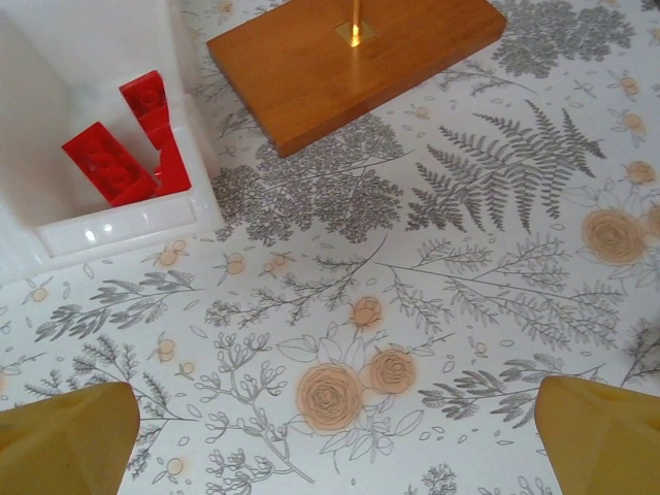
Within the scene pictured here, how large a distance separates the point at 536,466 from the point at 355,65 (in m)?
0.292

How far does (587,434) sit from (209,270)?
237 millimetres

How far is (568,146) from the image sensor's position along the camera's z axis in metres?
0.295

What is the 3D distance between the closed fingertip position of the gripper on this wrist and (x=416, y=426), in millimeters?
164

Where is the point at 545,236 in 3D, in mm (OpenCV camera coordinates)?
(144, -7, 272)

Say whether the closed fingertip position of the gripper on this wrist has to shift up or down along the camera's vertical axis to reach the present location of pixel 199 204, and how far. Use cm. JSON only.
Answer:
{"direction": "up", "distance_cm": 6.1}

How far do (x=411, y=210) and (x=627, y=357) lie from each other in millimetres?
160

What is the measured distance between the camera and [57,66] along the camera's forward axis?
0.995ft

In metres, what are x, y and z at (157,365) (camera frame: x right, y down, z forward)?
(-0.111, 0.074, 0.252)

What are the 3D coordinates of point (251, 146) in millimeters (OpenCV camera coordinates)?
(-62, -76, 306)

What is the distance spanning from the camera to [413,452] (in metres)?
0.229

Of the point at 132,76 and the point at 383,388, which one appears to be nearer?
the point at 383,388

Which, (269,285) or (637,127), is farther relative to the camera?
(637,127)

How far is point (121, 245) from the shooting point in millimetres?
247

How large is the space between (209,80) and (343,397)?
0.875 ft

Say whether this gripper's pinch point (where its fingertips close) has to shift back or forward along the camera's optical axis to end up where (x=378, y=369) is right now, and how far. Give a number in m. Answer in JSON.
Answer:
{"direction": "forward", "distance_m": 0.153}

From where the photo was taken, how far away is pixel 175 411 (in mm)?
242

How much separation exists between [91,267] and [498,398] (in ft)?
0.915

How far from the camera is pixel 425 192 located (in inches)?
11.29

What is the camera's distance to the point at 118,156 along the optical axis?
28.1cm

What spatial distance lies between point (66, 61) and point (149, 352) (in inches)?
9.04

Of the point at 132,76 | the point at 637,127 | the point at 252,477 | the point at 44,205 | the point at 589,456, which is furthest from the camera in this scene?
the point at 132,76

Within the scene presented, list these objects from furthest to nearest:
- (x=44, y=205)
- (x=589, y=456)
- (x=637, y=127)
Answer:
(x=637, y=127) → (x=44, y=205) → (x=589, y=456)

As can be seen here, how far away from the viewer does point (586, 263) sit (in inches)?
10.40

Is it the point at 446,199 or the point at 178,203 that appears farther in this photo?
the point at 446,199

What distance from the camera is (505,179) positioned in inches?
11.33

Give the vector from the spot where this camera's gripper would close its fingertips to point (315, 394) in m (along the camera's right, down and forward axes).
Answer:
(-0.012, 0.053, 0.149)
